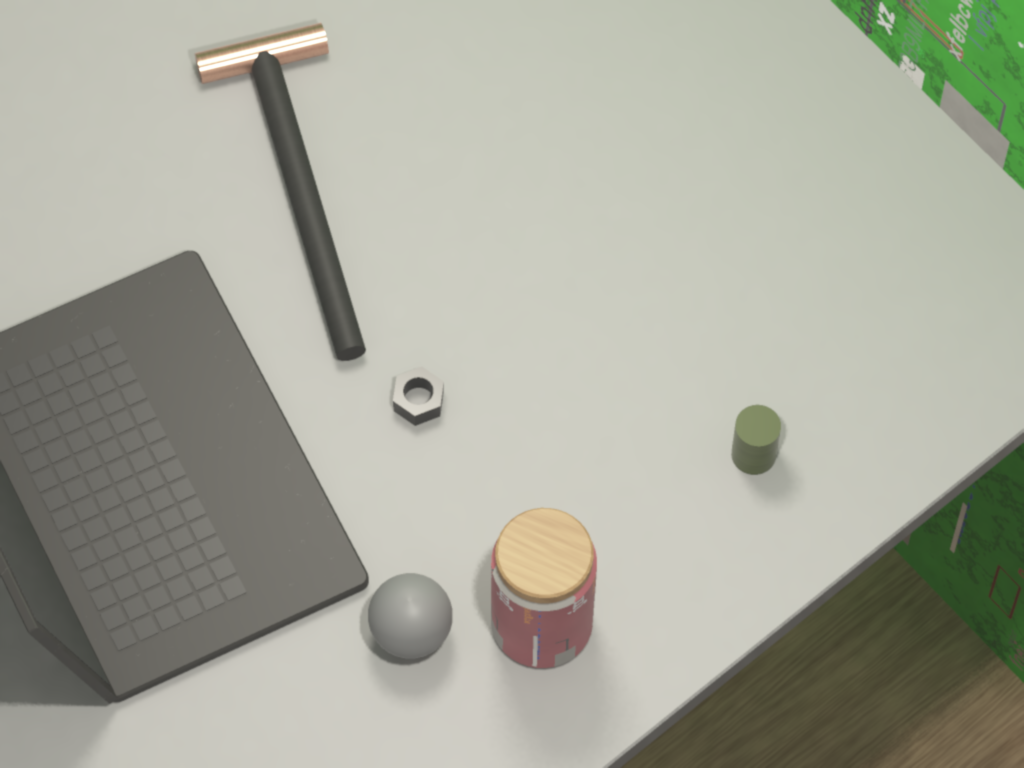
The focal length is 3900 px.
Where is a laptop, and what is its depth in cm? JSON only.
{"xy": [155, 486], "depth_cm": 311.8}
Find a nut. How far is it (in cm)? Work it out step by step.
Pixel: (414, 382)
Edges: (414, 425), (422, 367)
Size in the image = sqrt((422 - 414)^2 + (425 - 367)^2) = 59 px
Physical size: about 4.9 cm
Distance = focal length * physical size / size in the image = 3900 * 4.9 / 59 = 323.9 cm
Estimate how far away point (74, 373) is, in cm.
316.1
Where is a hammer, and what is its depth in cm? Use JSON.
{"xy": [294, 163], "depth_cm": 323.1}
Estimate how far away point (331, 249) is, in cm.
320.0
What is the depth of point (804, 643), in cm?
397.8
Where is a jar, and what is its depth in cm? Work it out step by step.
Pixel: (543, 587)
Edges: (491, 588), (595, 588)
Size in the image = 595 - 491 = 104 px
Physical size: about 7.9 cm
Distance = focal length * physical size / size in the image = 3900 * 7.9 / 104 = 296.2 cm
